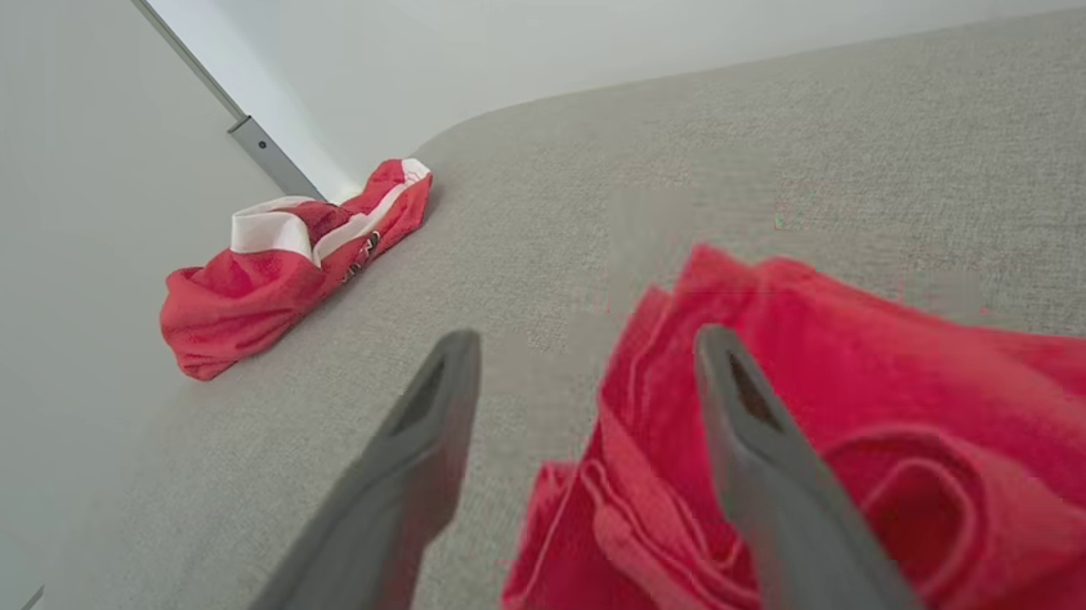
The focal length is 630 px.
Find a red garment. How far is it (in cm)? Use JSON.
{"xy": [308, 241], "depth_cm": 37.0}
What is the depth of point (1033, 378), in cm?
13.1
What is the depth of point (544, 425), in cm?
22.4
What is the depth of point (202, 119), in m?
0.929
